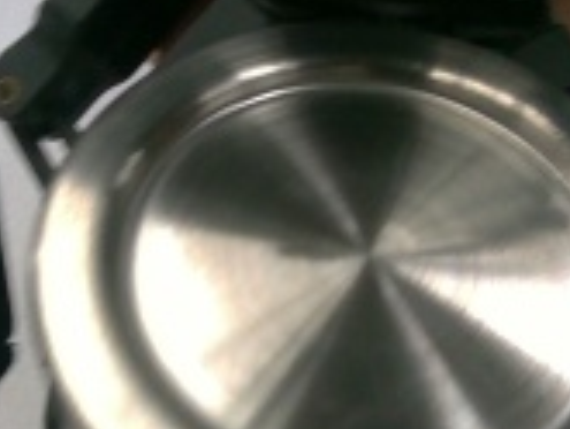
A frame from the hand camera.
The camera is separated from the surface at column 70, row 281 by 7 cm.
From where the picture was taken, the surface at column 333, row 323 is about 7 cm away.
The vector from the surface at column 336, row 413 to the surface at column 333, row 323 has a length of 1 cm.
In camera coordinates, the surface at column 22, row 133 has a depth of 13 cm.
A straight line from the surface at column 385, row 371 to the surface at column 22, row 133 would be 8 cm long.
